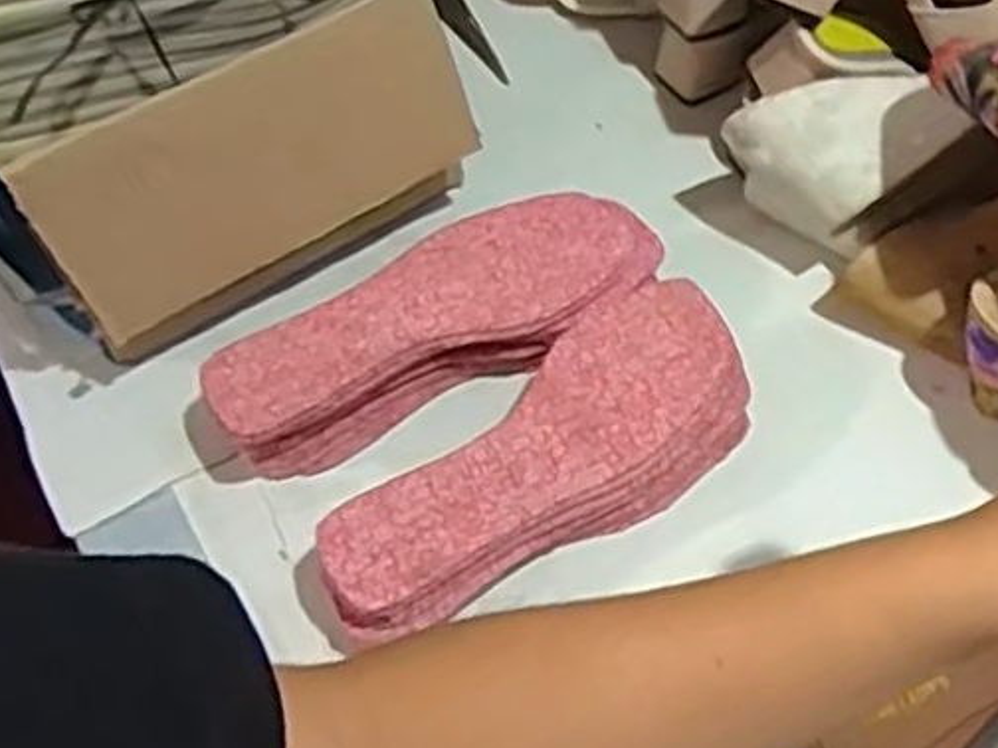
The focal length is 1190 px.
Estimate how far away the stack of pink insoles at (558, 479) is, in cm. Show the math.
Opposite edges: (344, 627), (727, 326)
Real size ~ 26.1 cm
Size in the image = sqrt((727 - 344)**2 + (627 - 326)**2) = 487 px
Distance from the camera = focal length * real size / size in the image = 1190 * 26.1 / 487 = 63.8 cm
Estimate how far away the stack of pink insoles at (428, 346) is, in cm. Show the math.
Opposite edges: (226, 440), (636, 215)
Real size ~ 26.9 cm
Size in the image = sqrt((636 - 226)**2 + (440 - 215)**2) = 468 px
Distance from the camera = focal length * real size / size in the image = 1190 * 26.9 / 468 = 68.4 cm
